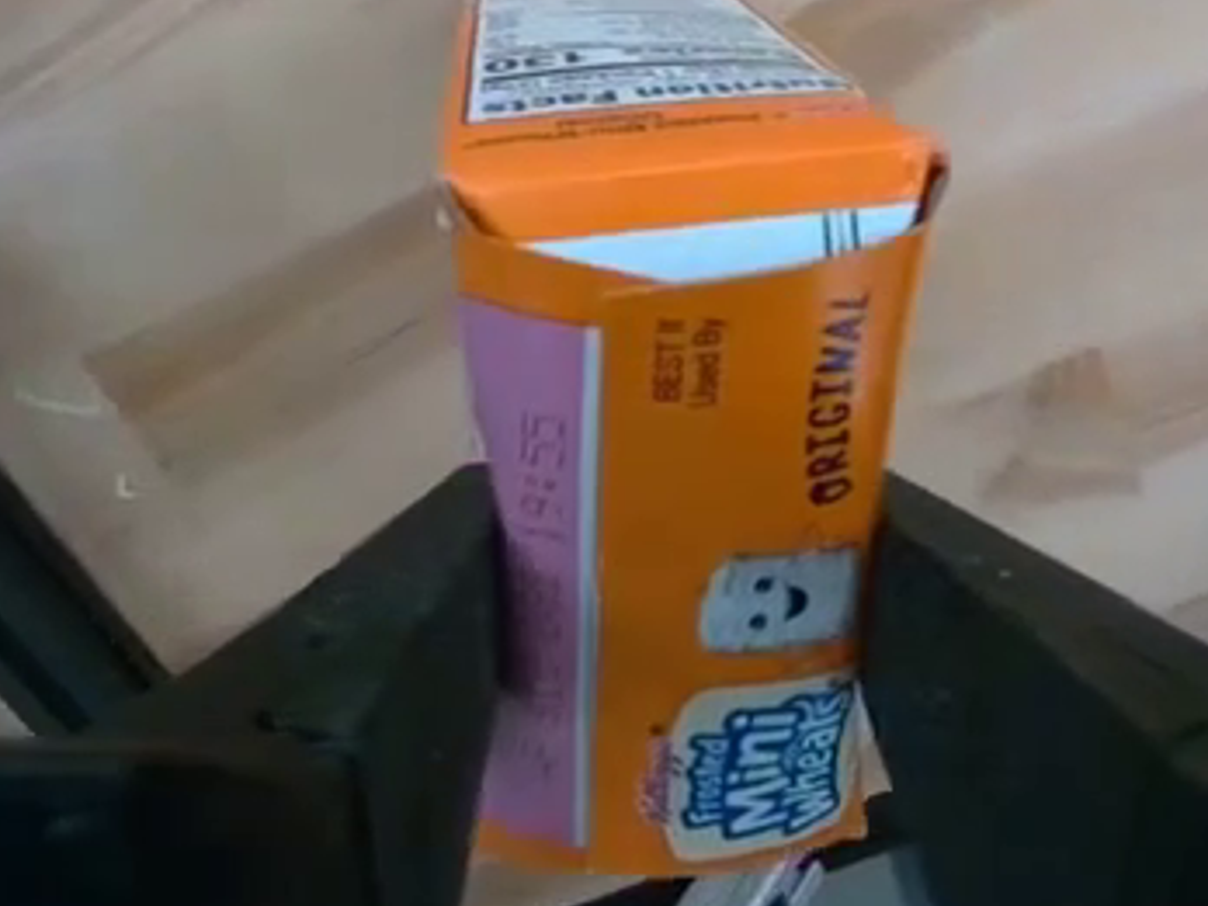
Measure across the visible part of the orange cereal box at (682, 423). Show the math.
Real size ≈ 3.3 cm
Opposite edges: (477, 423), (890, 423)
Apparent size = 890 - 477 = 413 px
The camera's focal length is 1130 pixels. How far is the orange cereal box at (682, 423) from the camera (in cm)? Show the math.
Distance from the camera = focal length × real size / apparent size = 1130 × 3.3 / 413 = 9.0 cm
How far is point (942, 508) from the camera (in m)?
0.094
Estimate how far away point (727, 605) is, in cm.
9.4
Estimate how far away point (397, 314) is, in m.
0.224
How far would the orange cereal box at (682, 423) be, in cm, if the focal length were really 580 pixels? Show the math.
Distance from the camera = focal length × real size / apparent size = 580 × 3.3 / 413 = 4.6 cm
